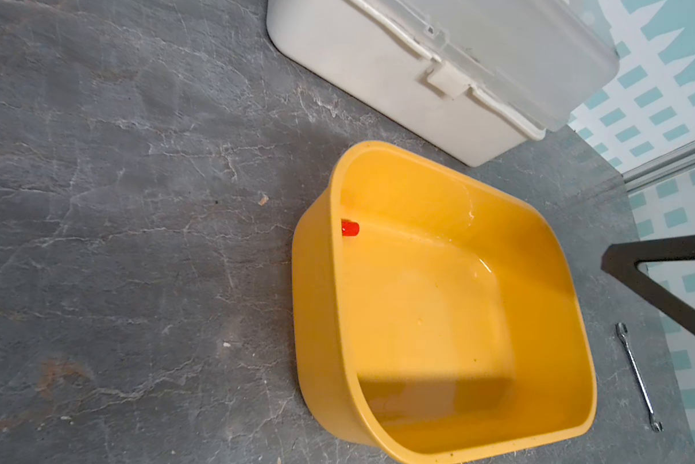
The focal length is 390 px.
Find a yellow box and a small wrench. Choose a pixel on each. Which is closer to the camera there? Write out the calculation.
Yellow box: pixel (443, 352), depth ≈ 29.7 cm
Small wrench: pixel (622, 330), depth ≈ 51.9 cm
Comparison: 29.7 < 51.9
Closer to the camera: yellow box
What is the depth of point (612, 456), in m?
0.416
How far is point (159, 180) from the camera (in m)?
0.209
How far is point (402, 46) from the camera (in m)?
0.270
